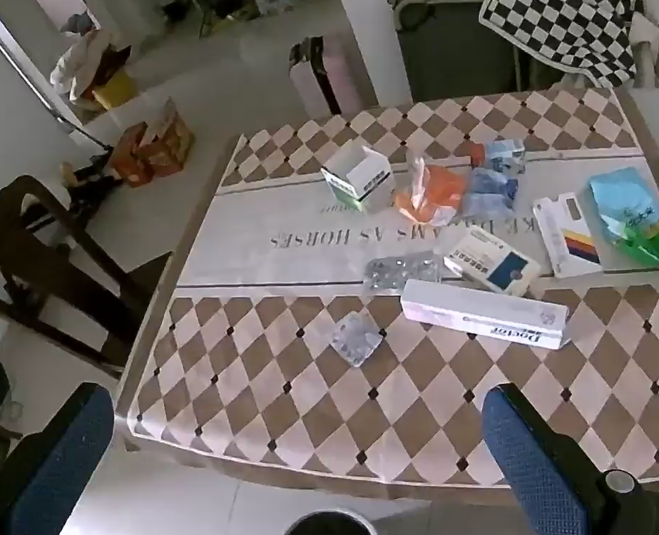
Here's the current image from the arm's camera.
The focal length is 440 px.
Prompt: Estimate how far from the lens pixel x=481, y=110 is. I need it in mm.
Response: around 870 millimeters

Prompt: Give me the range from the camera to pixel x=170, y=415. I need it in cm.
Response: around 66.2 centimeters

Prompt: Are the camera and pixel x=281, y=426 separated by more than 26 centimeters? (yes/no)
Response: yes

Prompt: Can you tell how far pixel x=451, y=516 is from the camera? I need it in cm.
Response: around 107.3 centimeters

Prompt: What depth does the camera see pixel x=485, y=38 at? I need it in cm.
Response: around 113.4 centimeters

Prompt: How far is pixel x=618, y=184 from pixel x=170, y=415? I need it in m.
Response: around 0.853 meters

